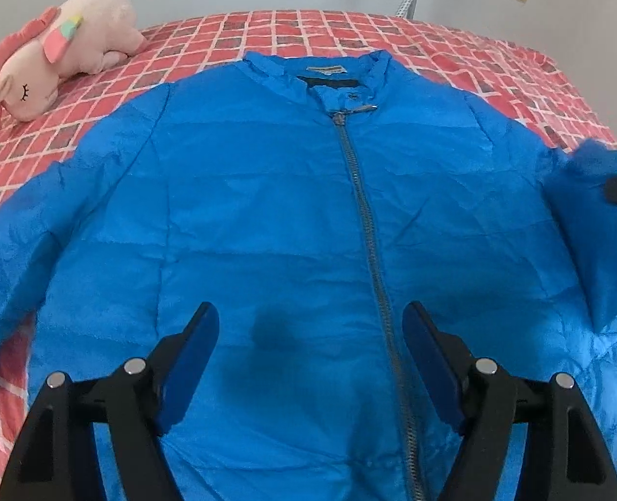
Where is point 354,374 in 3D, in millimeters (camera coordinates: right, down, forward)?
(22, 61, 138)

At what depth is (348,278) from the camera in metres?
0.17

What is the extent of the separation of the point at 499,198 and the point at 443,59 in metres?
0.30

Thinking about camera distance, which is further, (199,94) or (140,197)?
(199,94)

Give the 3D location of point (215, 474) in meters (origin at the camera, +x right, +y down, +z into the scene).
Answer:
(-0.043, 0.107, 0.107)

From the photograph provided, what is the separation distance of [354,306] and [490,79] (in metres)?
0.45

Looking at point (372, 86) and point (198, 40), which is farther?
point (198, 40)

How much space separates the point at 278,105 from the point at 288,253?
5.89 inches

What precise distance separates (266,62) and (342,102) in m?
0.10

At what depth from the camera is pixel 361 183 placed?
0.683 feet

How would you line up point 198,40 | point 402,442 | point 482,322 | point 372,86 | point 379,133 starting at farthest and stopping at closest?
point 198,40 → point 372,86 → point 379,133 → point 482,322 → point 402,442

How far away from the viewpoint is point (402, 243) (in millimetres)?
183

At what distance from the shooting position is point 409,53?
0.37 metres

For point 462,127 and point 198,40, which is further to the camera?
point 198,40

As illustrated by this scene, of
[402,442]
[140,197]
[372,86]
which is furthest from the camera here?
[372,86]

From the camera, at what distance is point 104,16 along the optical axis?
267 millimetres

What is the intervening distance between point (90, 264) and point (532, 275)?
297mm

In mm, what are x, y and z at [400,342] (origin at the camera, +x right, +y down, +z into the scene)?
(49, 49, 149)

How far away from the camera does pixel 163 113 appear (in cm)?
22.5

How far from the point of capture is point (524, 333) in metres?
0.14

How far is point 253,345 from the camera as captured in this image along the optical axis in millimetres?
142

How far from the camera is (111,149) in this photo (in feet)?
0.65

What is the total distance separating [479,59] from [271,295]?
0.55m
